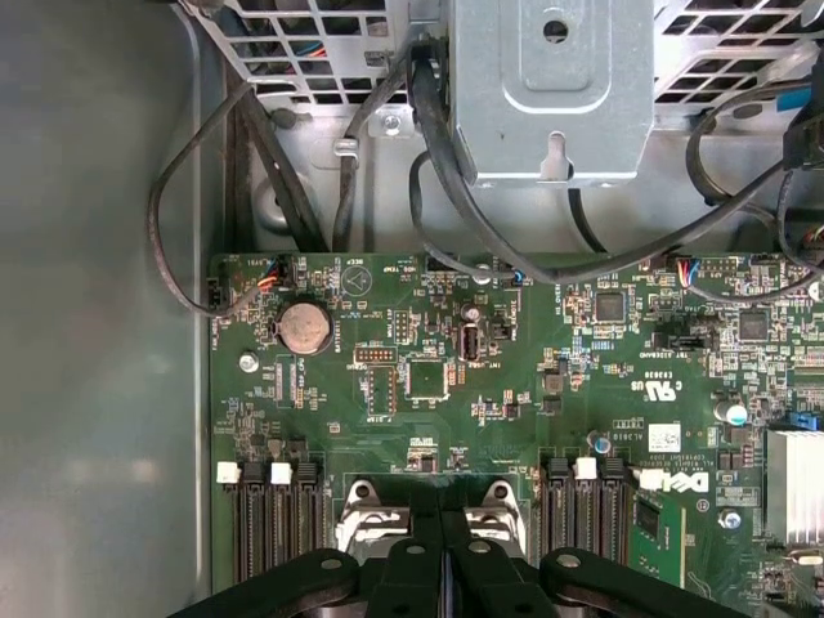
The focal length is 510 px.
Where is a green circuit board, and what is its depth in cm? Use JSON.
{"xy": [447, 379], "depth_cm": 20.7}
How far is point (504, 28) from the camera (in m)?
0.12
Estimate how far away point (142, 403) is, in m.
0.16
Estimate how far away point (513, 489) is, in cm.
20.6
